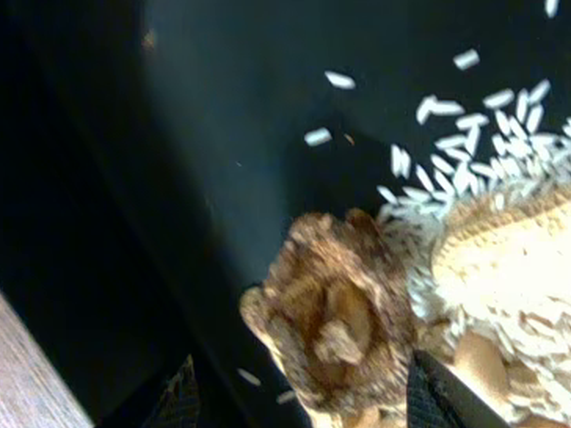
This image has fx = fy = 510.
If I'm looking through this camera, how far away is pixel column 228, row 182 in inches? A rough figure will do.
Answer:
5 inches
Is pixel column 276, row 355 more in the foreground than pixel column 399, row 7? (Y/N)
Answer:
N
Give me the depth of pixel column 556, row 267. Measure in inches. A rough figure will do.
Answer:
5 inches
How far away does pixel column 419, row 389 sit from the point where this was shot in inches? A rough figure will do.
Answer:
3 inches
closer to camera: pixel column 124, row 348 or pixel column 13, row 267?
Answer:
pixel column 13, row 267
